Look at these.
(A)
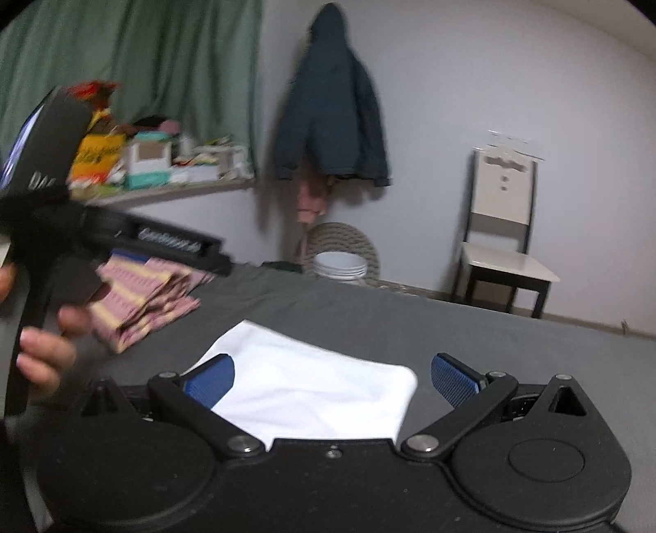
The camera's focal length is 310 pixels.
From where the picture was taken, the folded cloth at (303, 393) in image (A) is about 0.9 ft away.
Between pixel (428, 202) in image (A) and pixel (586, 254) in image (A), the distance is 3.4 ft.
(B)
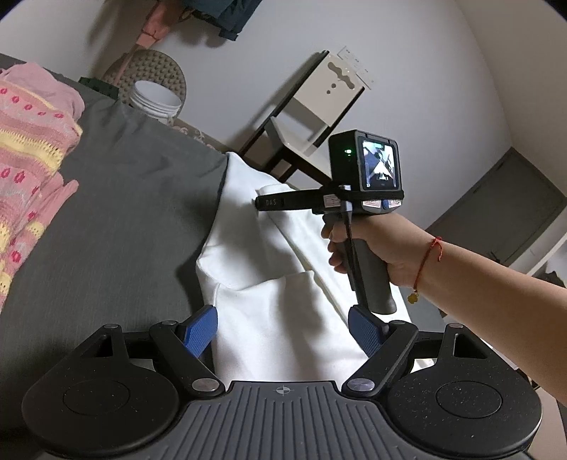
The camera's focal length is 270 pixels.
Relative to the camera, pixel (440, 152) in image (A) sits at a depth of 4.8 ft.
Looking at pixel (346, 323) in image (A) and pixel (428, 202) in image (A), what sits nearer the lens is pixel (346, 323) in image (A).
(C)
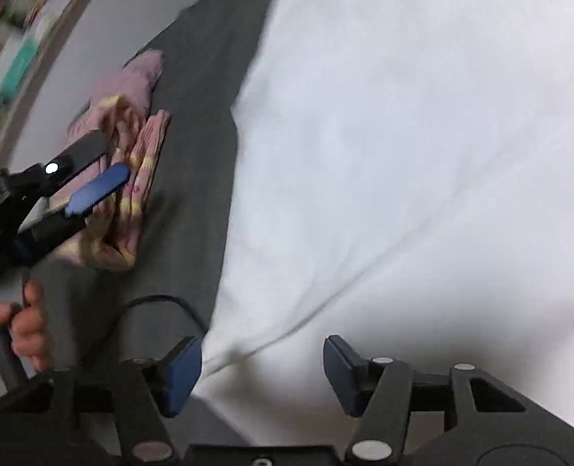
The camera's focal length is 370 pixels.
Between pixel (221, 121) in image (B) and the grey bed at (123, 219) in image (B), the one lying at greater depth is pixel (221, 121) in image (B).
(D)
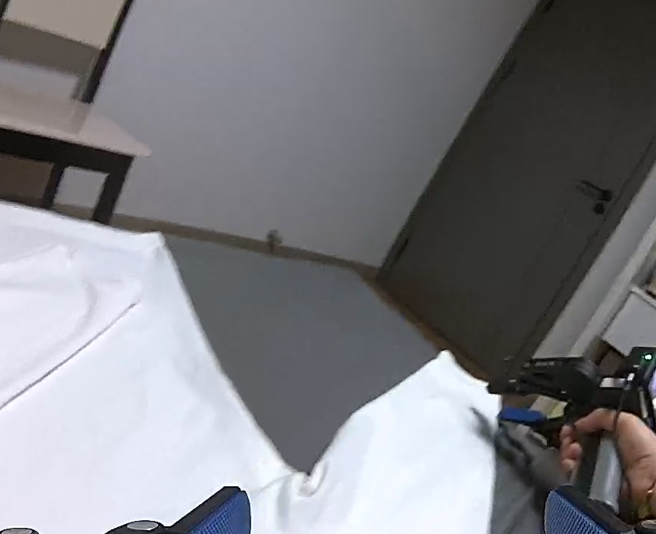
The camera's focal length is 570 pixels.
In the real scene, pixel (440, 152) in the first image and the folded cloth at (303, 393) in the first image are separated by 5.2 ft, point to point.
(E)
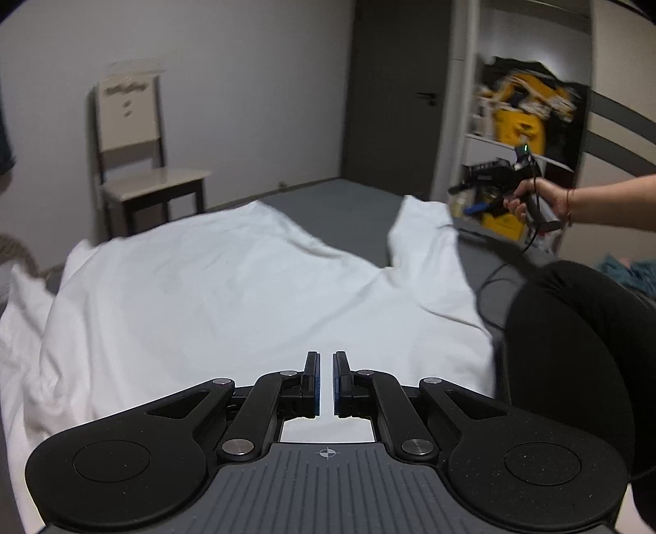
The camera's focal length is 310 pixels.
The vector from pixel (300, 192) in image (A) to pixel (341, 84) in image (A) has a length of 1.8 ft.
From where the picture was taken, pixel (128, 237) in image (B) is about 0.6 ft away.
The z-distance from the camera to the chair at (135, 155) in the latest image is 4.1 ft.
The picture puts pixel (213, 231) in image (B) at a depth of 0.8 ft.
